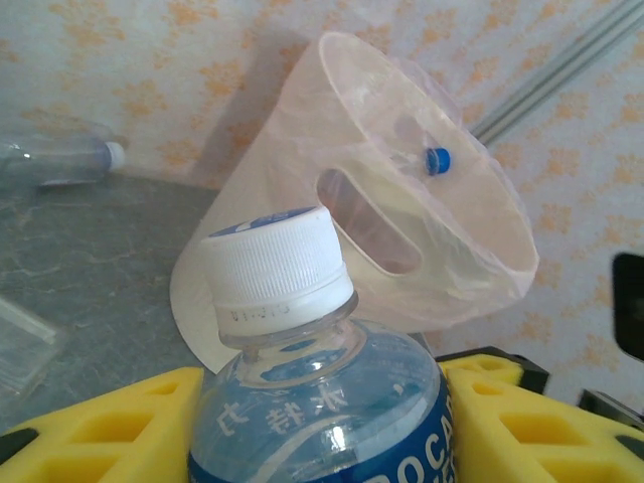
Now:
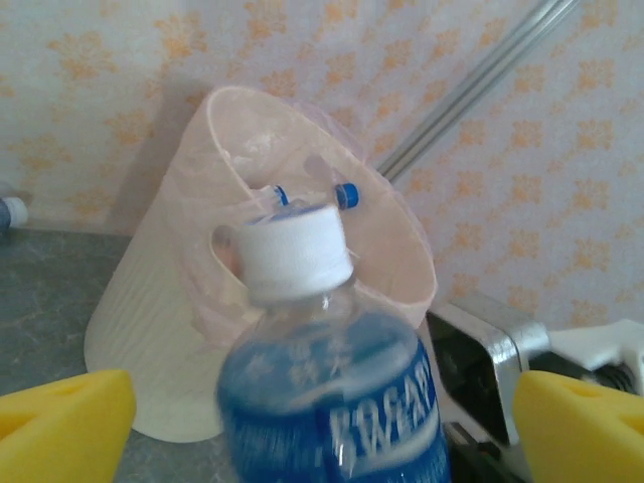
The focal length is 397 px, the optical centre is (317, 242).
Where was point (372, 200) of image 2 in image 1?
[465, 167]
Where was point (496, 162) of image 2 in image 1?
[598, 139]
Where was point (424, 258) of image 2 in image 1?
[521, 229]
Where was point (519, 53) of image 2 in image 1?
out of view
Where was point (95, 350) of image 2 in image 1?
[181, 292]
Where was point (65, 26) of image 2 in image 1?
out of view
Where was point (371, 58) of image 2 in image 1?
[473, 16]
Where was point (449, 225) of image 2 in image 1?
[534, 206]
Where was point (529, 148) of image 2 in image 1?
[642, 124]
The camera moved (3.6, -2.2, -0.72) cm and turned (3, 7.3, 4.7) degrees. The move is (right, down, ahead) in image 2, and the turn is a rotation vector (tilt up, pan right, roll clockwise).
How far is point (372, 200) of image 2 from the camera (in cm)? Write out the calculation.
Same point in image 1: (465, 167)
Lens distortion: small
Without the rotation = (465, 167) rotated by (-3, -7.3, -4.7) degrees = (403, 181)
Disparity in x = 403 - 372 = 31 px
Pixels from centre = 403 - 317 = 86 px
Depth = (focal length * move right - pixels from centre * move ahead) / disparity = (397 * 3.6 - 86 * (-0.72)) / 31 = (1429.2 - (-61.92)) / 31 = 1491.12 / 31 = 48.1 cm
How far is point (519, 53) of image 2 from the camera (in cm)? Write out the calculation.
Same point in image 1: out of view, so can't triangulate
Depth ≈ 66.0 cm
